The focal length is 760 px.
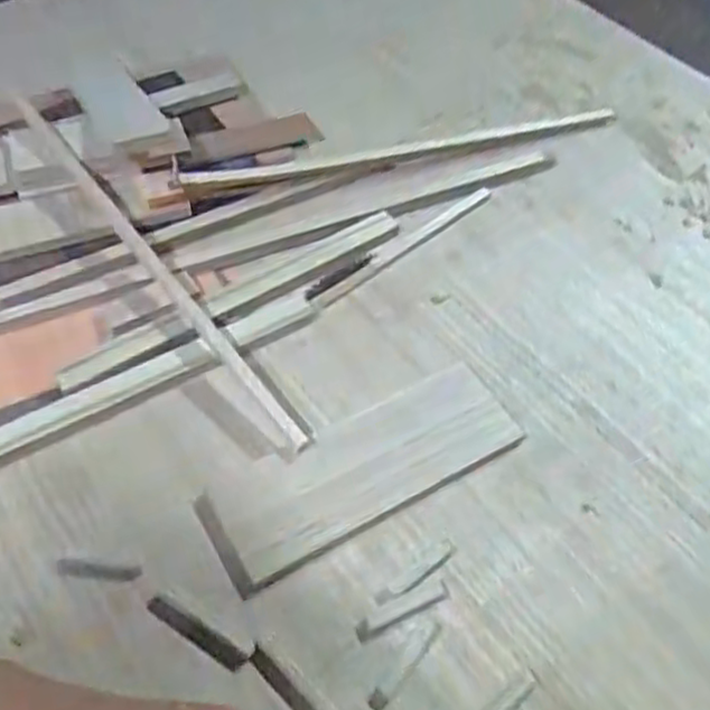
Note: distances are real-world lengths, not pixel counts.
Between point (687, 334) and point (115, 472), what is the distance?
0.604m

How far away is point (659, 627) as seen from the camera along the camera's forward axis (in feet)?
2.111

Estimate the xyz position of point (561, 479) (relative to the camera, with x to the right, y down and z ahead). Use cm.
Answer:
(19.3, 11.6, 71.7)

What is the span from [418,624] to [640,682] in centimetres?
18.1

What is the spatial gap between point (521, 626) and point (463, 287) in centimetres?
36.6

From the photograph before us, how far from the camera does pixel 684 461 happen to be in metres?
0.736

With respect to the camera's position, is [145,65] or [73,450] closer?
[73,450]

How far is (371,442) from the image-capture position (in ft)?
2.335

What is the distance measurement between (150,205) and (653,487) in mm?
605

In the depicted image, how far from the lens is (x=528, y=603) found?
0.646 m

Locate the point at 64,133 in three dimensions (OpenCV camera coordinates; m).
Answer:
(-0.340, -0.259, 0.875)

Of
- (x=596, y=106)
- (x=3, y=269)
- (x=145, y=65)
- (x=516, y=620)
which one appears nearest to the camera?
(x=516, y=620)

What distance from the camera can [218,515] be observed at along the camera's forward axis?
0.656 m

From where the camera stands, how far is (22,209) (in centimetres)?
82.4

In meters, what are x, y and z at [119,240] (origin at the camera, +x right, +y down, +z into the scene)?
(-0.261, -0.127, 0.832)

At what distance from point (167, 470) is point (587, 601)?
37.9 cm

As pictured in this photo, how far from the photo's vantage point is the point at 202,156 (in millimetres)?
951

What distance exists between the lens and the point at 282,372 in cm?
75.5

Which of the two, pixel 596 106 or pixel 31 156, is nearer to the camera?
pixel 31 156

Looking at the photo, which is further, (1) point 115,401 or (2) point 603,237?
(2) point 603,237

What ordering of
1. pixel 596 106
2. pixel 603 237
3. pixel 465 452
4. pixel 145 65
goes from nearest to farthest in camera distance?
1. pixel 465 452
2. pixel 603 237
3. pixel 596 106
4. pixel 145 65

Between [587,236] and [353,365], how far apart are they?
35.0 cm

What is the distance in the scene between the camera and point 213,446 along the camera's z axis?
2.274 ft
